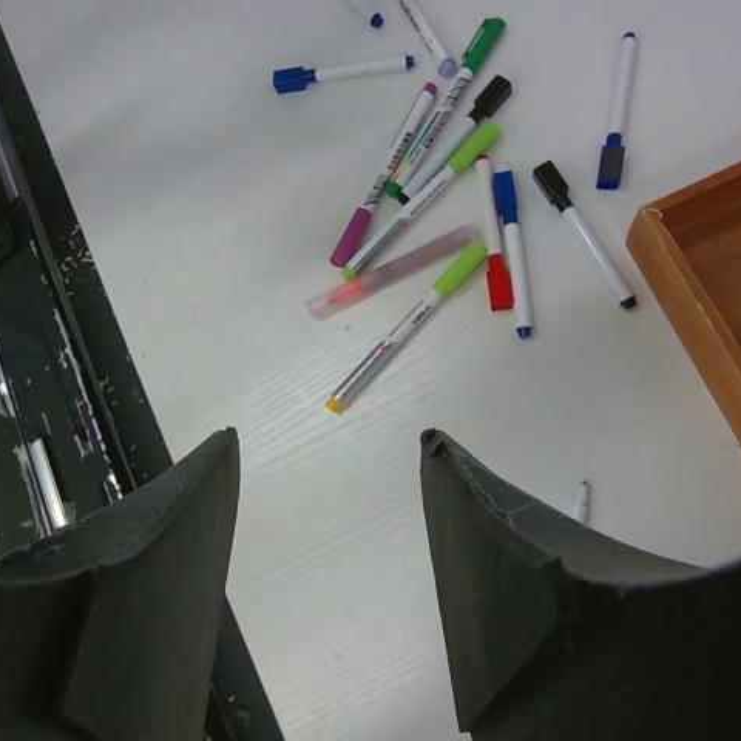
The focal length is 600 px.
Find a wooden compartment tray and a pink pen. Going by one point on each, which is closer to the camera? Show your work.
Wooden compartment tray: pixel (729, 250), depth ≈ 33.6 cm
Pink pen: pixel (348, 246), depth ≈ 39.9 cm
Compare the depths: 33.6 < 39.9
Closer: wooden compartment tray
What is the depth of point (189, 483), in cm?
10.5
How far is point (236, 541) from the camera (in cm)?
39.0
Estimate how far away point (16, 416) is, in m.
0.456
